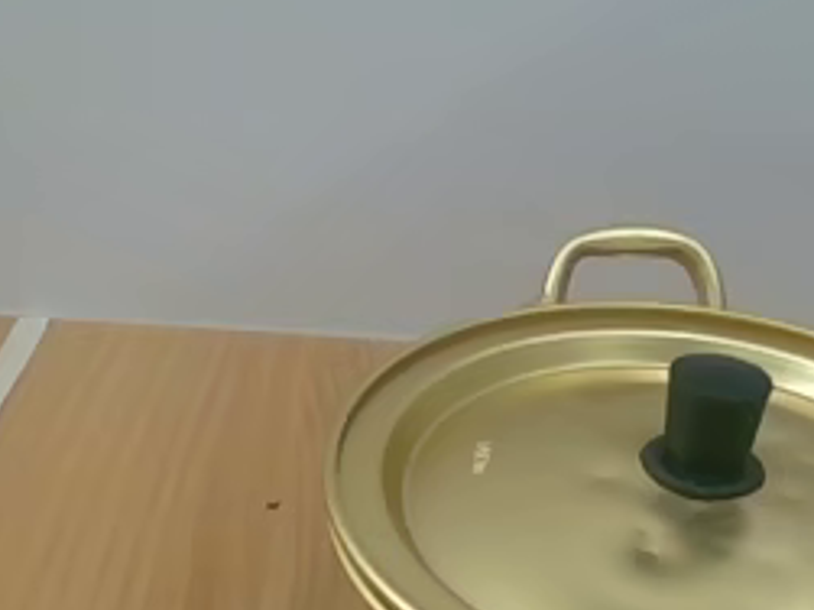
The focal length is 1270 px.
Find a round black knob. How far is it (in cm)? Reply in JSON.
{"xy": [705, 459], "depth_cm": 27.7}
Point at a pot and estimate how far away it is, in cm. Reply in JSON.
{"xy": [705, 572], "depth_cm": 26.1}
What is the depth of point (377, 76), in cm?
44.2
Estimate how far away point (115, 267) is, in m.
0.482
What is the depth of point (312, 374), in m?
0.472
